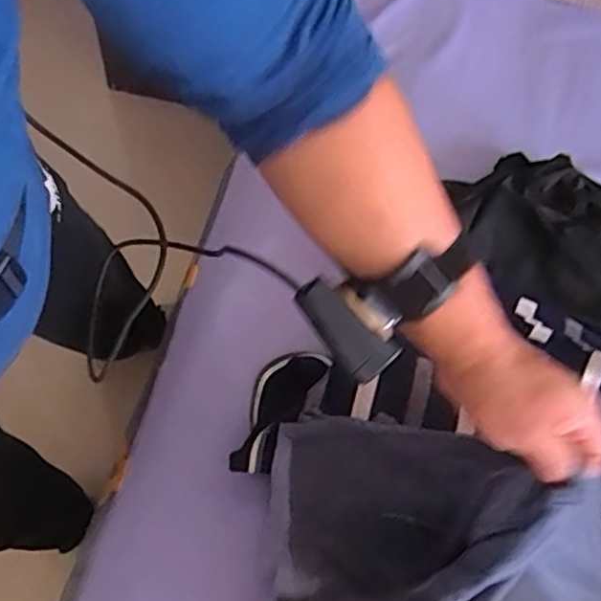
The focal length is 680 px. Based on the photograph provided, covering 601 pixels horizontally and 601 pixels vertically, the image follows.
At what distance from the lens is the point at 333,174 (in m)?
0.389

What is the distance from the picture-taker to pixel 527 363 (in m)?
0.417

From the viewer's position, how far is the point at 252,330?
0.748 m

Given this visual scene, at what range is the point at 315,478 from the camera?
24.92 inches

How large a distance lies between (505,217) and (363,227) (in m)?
0.479

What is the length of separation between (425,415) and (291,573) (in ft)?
0.679

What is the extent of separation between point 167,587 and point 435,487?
282 mm

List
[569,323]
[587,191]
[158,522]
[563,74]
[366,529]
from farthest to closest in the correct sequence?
[563,74]
[587,191]
[569,323]
[158,522]
[366,529]

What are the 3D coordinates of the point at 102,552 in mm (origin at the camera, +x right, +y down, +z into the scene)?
(-209, 268, 675)

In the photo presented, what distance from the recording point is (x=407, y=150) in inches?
15.08

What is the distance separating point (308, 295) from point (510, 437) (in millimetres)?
150

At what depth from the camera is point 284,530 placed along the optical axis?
0.634 m

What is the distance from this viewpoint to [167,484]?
688 millimetres

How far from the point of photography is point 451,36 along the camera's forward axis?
102.7 cm

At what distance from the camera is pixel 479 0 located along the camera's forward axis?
40.81 inches

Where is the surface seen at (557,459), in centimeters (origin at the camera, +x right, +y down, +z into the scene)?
(15.6, 10.0, 42.0)

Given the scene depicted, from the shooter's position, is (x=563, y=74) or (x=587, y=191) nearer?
(x=587, y=191)

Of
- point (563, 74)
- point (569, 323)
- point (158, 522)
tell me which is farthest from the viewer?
point (563, 74)

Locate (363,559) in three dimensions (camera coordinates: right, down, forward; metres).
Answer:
(0.057, 0.240, 0.607)

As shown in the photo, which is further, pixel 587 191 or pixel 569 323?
pixel 587 191

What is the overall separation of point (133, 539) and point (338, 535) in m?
0.220

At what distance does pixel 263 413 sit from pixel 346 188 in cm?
37.4

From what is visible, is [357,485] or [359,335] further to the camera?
[357,485]
